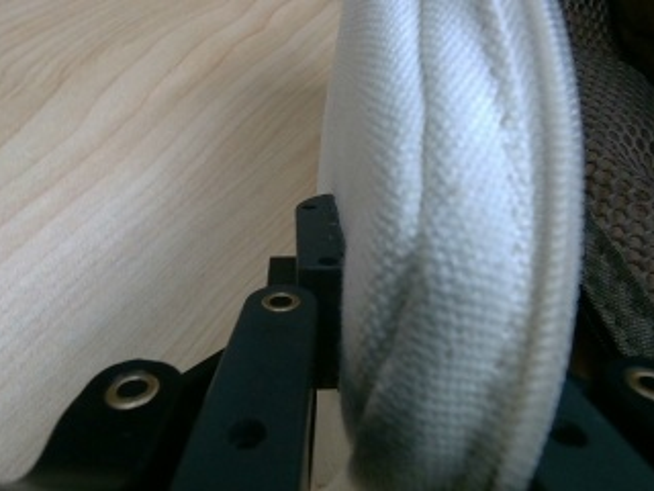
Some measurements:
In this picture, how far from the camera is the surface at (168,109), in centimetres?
19.7
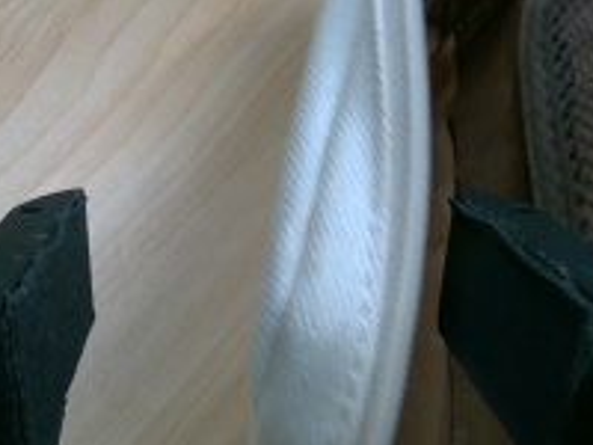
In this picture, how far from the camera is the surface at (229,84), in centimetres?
22.9
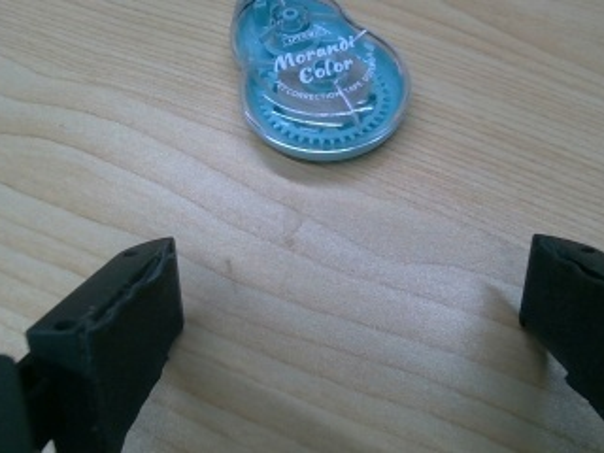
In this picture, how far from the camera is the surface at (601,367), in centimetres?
6.5
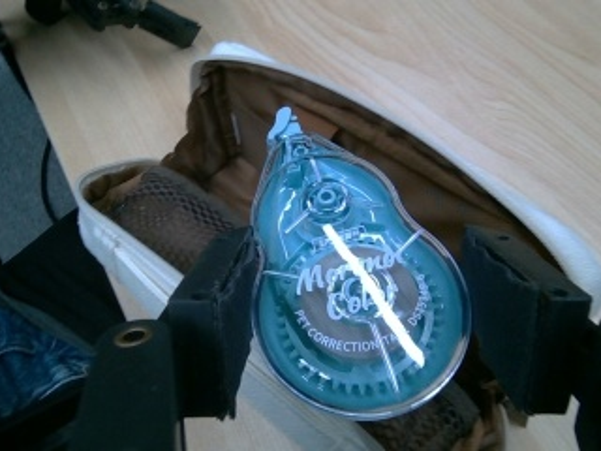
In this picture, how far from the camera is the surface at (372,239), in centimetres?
8.6
